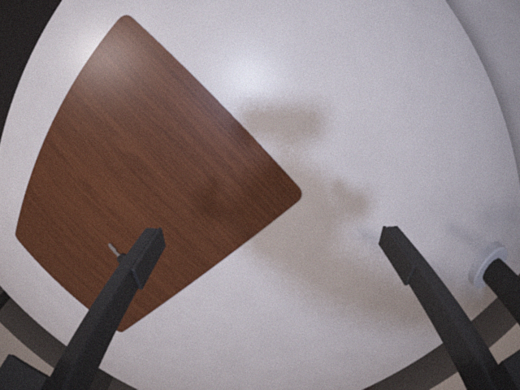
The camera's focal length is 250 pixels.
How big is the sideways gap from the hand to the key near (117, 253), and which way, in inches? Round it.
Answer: left: 8 inches
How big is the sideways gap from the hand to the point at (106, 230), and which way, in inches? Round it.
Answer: left: 8 inches
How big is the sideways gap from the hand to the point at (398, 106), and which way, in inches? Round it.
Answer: right: 5 inches
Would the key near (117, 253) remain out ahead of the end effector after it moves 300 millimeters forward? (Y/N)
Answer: N
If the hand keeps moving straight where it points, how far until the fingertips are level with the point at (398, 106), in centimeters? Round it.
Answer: 14 centimeters
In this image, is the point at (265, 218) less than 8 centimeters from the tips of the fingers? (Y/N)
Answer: N
